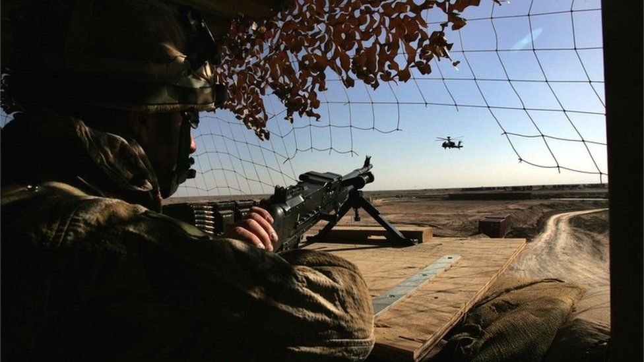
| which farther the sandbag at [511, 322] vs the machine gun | the machine gun |
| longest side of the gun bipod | 1.2 ft |
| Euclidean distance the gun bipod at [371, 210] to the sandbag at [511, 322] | 3.3 ft |
